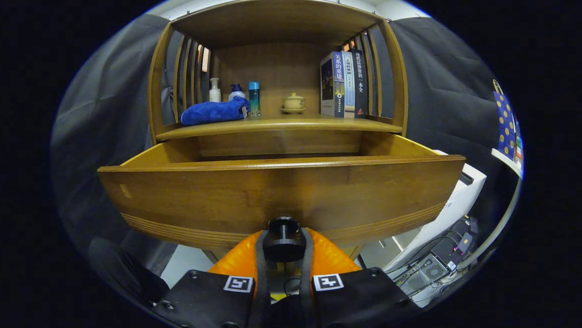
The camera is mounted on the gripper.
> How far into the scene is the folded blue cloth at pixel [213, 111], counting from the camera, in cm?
About 35.8 cm.
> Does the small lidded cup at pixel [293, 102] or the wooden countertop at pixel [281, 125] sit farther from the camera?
the small lidded cup
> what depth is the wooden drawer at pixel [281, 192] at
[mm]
The wooden drawer at pixel [281, 192] sits about 143 mm away.
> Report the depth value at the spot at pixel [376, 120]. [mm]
Estimated at 404 mm.
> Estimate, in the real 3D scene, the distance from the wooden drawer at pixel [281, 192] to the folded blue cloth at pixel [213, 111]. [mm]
Close to 335 mm.
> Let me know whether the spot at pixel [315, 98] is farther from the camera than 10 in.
yes
